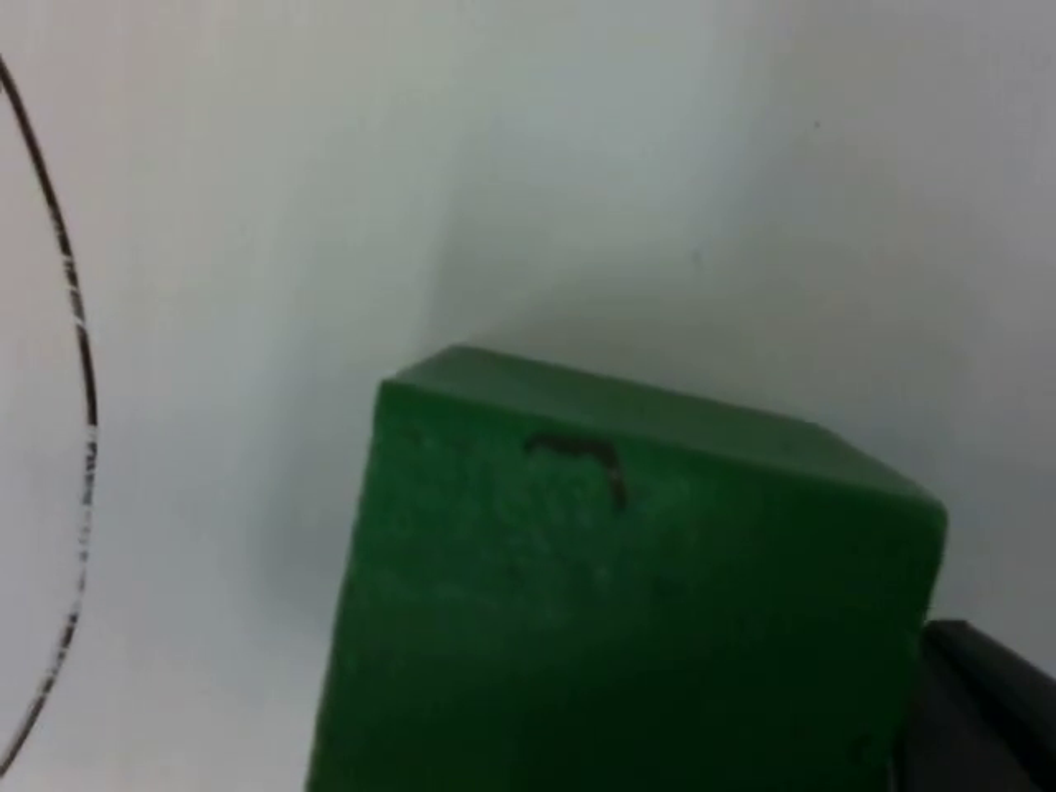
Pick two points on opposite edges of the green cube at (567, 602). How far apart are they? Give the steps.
Real size ≈ 5.2 cm
Opposite edges: (349, 562), (914, 666)
Size in the image = sqrt((914 - 349)^2 + (666 - 562)^2) = 574 px
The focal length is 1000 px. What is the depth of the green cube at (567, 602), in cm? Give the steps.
Distance from the camera = focal length * real size / size in the image = 1000 * 5.2 / 574 = 9.1 cm
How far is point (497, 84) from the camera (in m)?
0.133
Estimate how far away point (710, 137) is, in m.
0.132
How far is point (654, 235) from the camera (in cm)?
13.4
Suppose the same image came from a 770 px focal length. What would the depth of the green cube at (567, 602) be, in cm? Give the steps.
Distance from the camera = focal length * real size / size in the image = 770 * 5.2 / 574 = 7.0 cm
